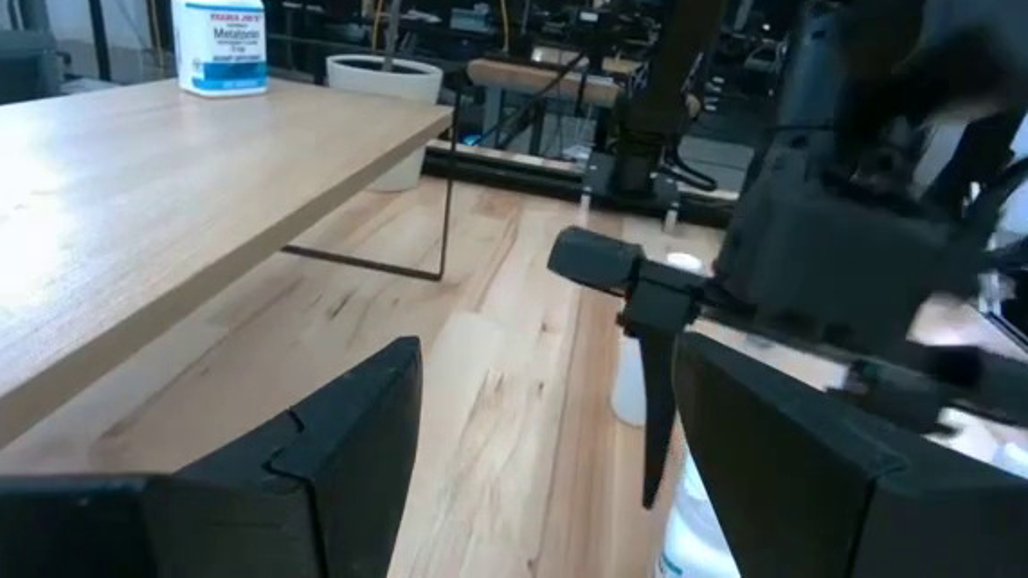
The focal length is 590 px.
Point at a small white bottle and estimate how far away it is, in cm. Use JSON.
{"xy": [218, 11], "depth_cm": 35.8}
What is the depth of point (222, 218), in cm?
20.5
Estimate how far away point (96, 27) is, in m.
3.201
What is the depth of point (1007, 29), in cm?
14.1
